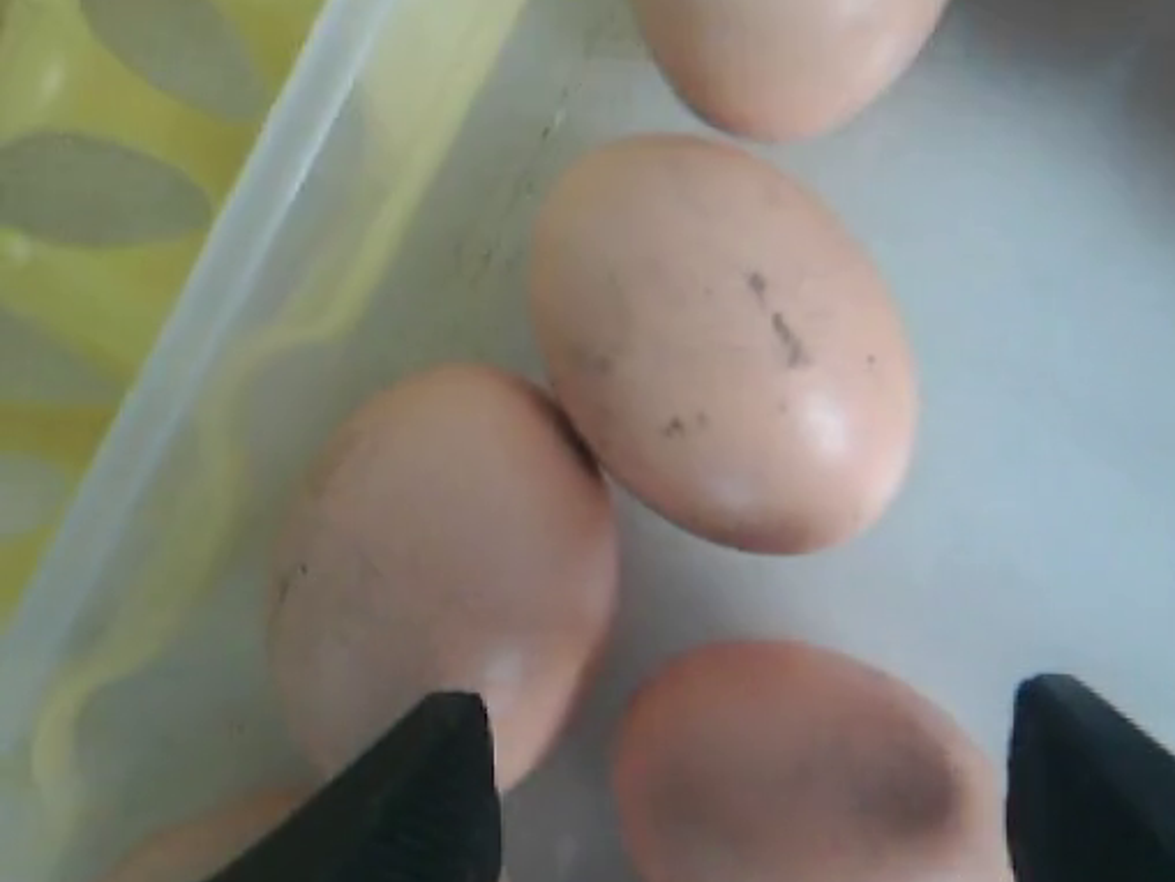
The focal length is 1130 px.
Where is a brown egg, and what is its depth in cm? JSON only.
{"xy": [721, 333], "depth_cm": 13.0}
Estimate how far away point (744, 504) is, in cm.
13.1
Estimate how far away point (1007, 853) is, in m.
0.121
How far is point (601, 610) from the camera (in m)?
0.145
